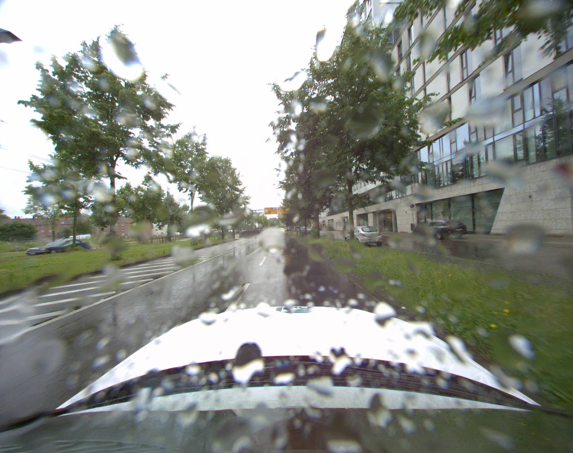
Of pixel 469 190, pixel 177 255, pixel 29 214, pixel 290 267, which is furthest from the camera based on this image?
pixel 290 267

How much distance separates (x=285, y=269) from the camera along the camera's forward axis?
54.9 meters

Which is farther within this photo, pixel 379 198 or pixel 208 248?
pixel 379 198

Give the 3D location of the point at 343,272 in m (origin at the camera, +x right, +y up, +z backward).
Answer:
(1.77, -1.55, -7.13)

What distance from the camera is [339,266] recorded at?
7.79 metres

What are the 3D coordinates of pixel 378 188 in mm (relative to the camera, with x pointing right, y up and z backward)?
(14059, 5833, -34218)

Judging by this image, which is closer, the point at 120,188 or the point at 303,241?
the point at 303,241

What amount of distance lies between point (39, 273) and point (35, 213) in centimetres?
3249

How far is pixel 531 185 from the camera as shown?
46.4 feet

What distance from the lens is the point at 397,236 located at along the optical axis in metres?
23.4

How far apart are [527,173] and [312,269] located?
676 inches

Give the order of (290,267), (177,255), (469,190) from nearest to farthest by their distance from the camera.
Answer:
(177,255) → (469,190) → (290,267)

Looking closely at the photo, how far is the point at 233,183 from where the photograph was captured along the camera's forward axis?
29410 mm

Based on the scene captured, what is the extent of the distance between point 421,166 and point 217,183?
51.3ft

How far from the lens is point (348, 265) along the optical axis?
7208mm

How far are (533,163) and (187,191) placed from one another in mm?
28349

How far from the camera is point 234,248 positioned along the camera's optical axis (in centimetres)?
1834

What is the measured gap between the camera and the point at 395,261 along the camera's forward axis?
6.67 m

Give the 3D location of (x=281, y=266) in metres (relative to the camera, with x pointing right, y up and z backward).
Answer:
(-2.45, -10.35, -55.05)

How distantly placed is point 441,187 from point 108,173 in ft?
88.3

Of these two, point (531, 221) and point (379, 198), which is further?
point (379, 198)

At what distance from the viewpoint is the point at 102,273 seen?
26.9ft

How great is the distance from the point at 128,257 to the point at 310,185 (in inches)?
657
